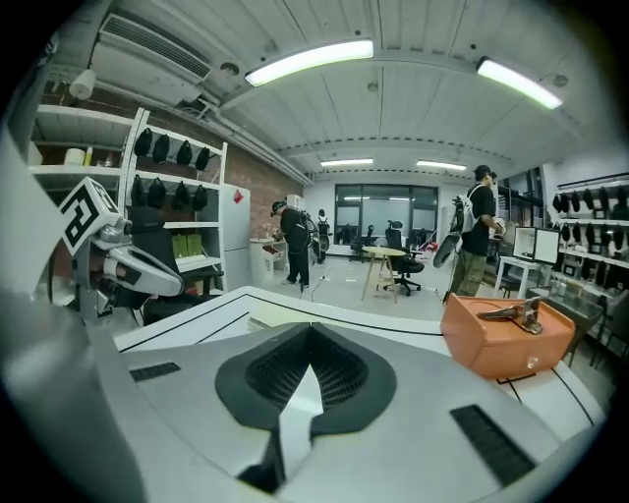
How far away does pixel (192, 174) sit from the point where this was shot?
Around 155 cm.

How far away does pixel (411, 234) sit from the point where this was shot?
Around 424 cm.

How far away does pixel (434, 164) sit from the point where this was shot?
Around 241 cm.

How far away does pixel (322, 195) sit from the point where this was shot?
Around 491 cm.

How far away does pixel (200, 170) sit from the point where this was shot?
Around 120 cm.

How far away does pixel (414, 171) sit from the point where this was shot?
Around 369 cm.

